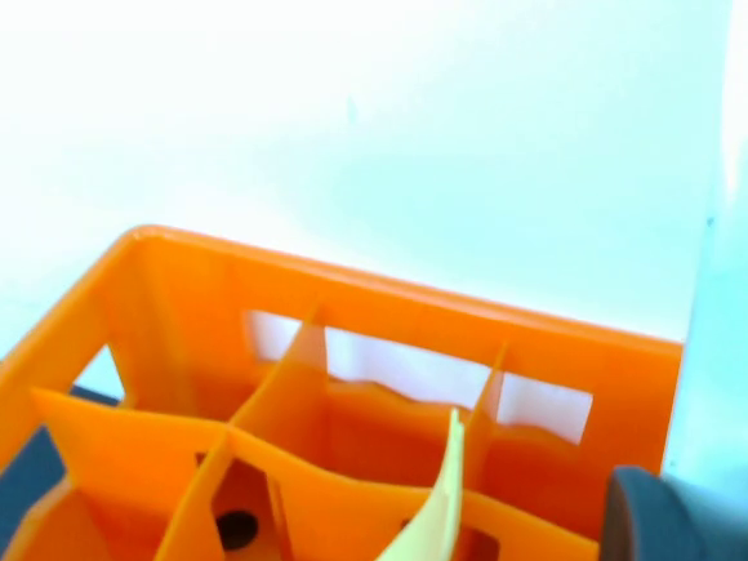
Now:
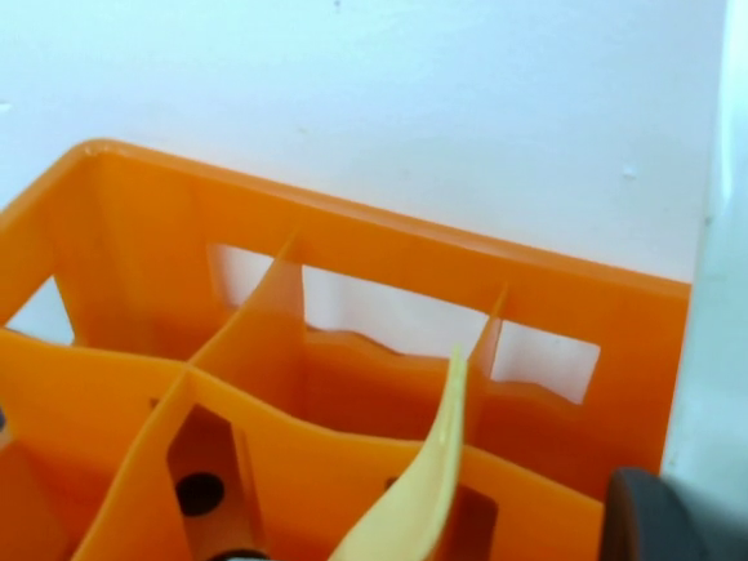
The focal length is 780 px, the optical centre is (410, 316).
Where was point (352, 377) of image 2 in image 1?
[372, 422]
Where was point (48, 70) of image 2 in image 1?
[100, 160]
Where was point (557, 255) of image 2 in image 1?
[550, 317]
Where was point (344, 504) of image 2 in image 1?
[366, 543]
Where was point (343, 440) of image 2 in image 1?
[363, 488]
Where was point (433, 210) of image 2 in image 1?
[440, 277]
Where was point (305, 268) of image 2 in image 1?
[328, 329]
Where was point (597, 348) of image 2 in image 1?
[591, 397]
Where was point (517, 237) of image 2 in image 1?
[515, 300]
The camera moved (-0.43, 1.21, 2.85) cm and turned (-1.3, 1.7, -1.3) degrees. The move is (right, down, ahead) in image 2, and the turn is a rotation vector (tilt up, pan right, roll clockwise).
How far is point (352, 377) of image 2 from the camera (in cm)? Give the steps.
In image 1: (372, 422)
Lens distortion: small
Corrected for the turn = (372, 422) rotated by (1.3, -1.7, 1.3) degrees = (347, 403)
Shift in y = 403 - 377 = 26 px
Pixels from centre = 403 - 316 = 87 px
Depth = (focal length * move down - pixels from centre * move ahead) / shift = (780 * 1.21 - 87 * 2.85) / 26 = (943.8 - 247.95) / 26 = 695.85 / 26 = 26.8 cm
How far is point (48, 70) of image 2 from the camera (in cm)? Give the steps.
In image 1: (100, 160)
Lens distortion: small
Corrected for the turn = (100, 160) rotated by (1.3, -1.7, 1.3) degrees = (75, 132)
Shift in y = 132 - 70 = 62 px
Pixels from centre = 132 - 316 = -184 px
Depth = (focal length * move down - pixels from centre * move ahead) / shift = (780 * 1.21 - (-184) * 2.85) / 62 = (943.8 - (-524.4)) / 62 = 1468.2 / 62 = 23.7 cm
